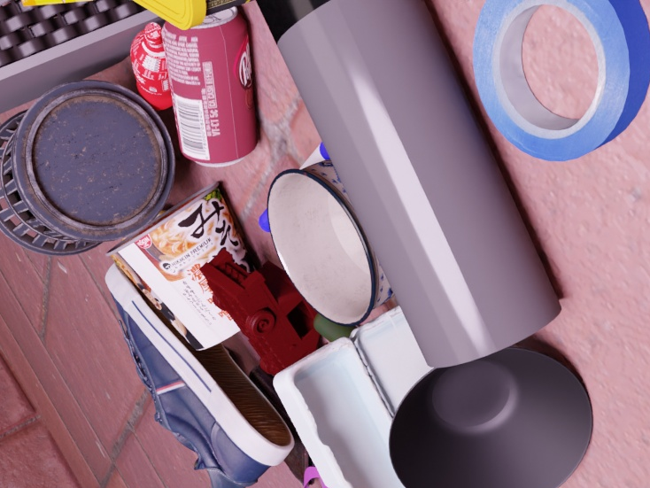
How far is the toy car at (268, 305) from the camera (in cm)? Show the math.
Edge pixels: (222, 249), (301, 358)
Physical size across the line of sight: about 11.8 cm
Apparent size = sqrt((301 - 222)^2 + (358 - 249)^2) = 135 px
Focal length: about 810 px
Distance = focal length * physical size / apparent size = 810 * 11.8 / 135 = 70.8 cm
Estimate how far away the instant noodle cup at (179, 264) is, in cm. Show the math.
Edge pixels: (161, 217), (239, 332)
Physical size across the line of sight: about 13.2 cm
Apparent size = sqrt((239 - 161)^2 + (332 - 217)^2) = 139 px
Distance = focal length * physical size / apparent size = 810 * 13.2 / 139 = 76.9 cm
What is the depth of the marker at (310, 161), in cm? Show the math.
Edge pixels: (325, 148), (260, 228)
Physical size across the line of sight: about 8.0 cm
Apparent size = sqrt((325 - 260)^2 + (228 - 148)^2) = 103 px
Distance = focal length * physical size / apparent size = 810 * 8.0 / 103 = 62.9 cm
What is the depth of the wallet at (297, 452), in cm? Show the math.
Edge pixels: (252, 370), (304, 482)
Physical size across the line of sight: about 13.2 cm
Apparent size = sqrt((304 - 252)^2 + (482 - 370)^2) = 123 px
Distance = focal length * physical size / apparent size = 810 * 13.2 / 123 = 86.9 cm
